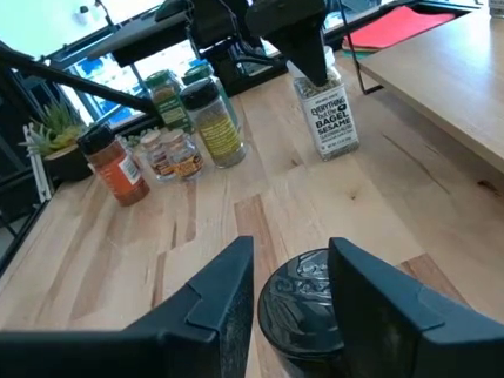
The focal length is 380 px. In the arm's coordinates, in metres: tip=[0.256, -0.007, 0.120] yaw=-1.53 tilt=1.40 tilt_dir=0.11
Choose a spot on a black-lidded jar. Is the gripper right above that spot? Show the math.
Black-lidded jar: at (303, 319)
Going straight down, the gripper lands at: (317, 305)
Offset right in the image ≈ -0.005 m
Offset up in the image ≈ -0.004 m
Image right, in the arm's axes = (cos(yaw), sin(yaw)) = (cos(-1.53), sin(-1.53)) = (0.041, -0.999)
Image up, in the arm's axes = (-sin(yaw), cos(yaw)) = (0.999, 0.041)
Move = offset right × image right + offset up × image up = -0.005 × (0.041, -0.999) + (-0.004) × (0.999, 0.041) = (-0.004, 0.005) m
New position = tip + move = (0.256, -0.007) + (-0.004, 0.005) = (0.252, -0.002) m
Length of the move = √((-0.004)² + 0.005²) = 0.006 m
Lined up (within 0.02 m)? 0.006 < 0.02, so yes
